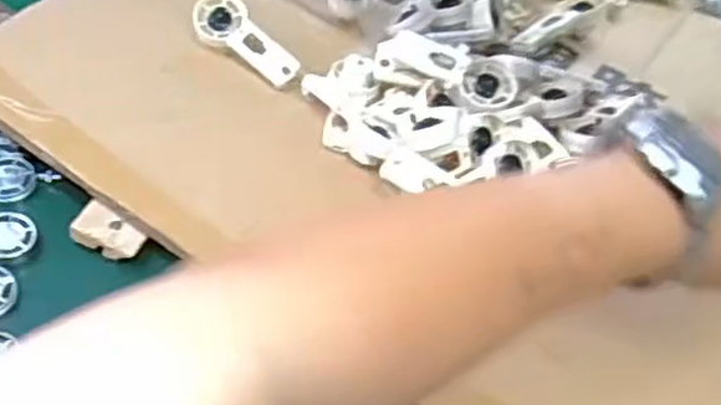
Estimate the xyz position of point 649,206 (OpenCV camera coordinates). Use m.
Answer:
(0.118, 0.004, 0.366)

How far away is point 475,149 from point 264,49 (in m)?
0.175

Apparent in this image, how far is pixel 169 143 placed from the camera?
1.854 feet

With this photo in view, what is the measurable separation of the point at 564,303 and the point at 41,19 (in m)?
0.461

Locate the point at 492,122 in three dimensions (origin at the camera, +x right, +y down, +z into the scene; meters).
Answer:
(0.089, -0.054, 0.599)

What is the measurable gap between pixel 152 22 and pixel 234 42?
0.234 feet

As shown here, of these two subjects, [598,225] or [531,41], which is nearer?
[598,225]

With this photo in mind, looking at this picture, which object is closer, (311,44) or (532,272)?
(532,272)

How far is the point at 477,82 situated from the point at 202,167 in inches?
8.24

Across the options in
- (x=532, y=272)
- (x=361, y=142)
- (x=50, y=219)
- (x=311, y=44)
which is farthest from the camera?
(x=311, y=44)

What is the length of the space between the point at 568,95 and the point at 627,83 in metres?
0.094

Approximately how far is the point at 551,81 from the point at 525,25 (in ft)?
0.336

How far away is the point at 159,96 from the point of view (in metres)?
0.590

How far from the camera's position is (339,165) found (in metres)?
0.569

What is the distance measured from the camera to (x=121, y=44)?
609 millimetres

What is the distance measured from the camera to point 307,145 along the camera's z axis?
0.580 m

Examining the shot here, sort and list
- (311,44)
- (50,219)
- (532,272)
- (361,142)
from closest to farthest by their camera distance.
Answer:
1. (532,272)
2. (50,219)
3. (361,142)
4. (311,44)

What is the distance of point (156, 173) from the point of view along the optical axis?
544mm

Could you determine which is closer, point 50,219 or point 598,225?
point 598,225

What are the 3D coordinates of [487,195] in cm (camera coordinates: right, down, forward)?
(4.9, -0.2, 34.0)

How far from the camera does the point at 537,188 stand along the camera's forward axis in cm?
33.8

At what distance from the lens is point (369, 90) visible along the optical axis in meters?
0.629

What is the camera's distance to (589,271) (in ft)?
1.121
